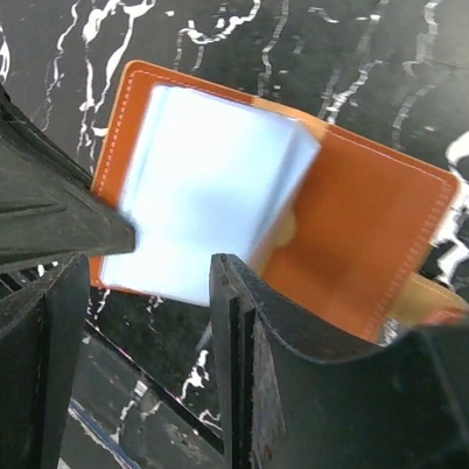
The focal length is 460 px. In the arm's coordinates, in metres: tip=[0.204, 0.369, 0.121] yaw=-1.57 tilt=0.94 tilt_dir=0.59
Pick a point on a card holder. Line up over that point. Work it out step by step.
Card holder: at (350, 243)
Where the gripper would land: (232, 233)
Gap right in the picture ~ 0.042 m
Gap up in the picture ~ -0.002 m
Picture right, in the arm's axes = (cos(yaw), sin(yaw)) = (cos(-1.57), sin(-1.57)) = (0.001, -1.000)
Picture up, in the arm's axes = (-sin(yaw), cos(yaw)) = (1.000, 0.001)
Move = gap right * picture right + gap up * picture up = 0.042 * (0.001, -1.000) + (-0.002) * (1.000, 0.001) = (-0.002, -0.042) m
Target = tip + move = (0.204, 0.369) + (-0.002, -0.042) = (0.202, 0.327) m
Distance to move = sqrt((-0.002)**2 + (-0.042)**2) = 0.042 m
Lined up before moving (within 0.02 m)? 0.042 >= 0.02, so no
